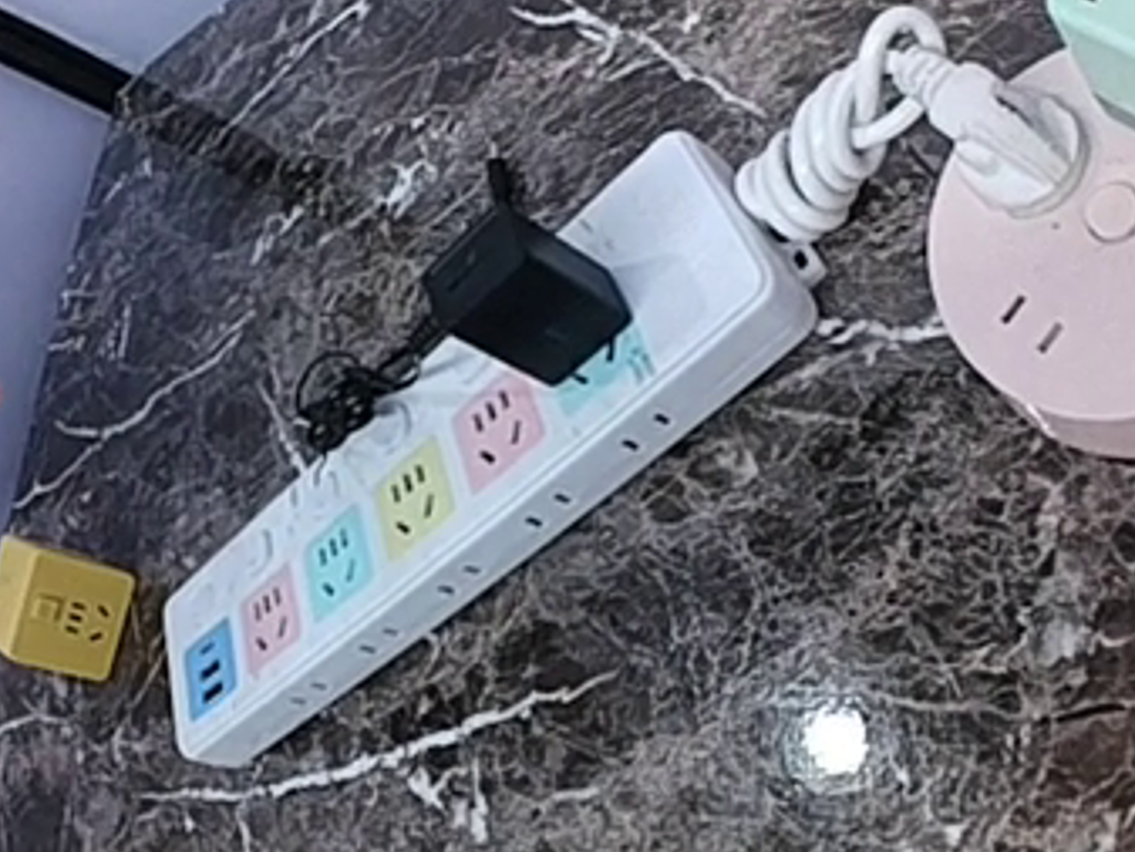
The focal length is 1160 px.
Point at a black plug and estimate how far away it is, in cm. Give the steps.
Location: (513, 287)
Edges: (462, 238), (581, 361)
Span in pixels = sqrt((581 - 462)^2 + (361 - 238)^2) = 171 px
Real span ≈ 5.1 cm
Distance = focal length * real span / span in pixels = 1160 * 5.1 / 171 = 34.6 cm
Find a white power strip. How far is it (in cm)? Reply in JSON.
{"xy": [483, 459], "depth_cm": 36.6}
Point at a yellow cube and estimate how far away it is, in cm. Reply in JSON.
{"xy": [55, 607], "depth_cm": 55.7}
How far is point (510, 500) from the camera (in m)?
0.354
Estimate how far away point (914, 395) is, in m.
0.289
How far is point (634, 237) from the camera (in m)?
0.346
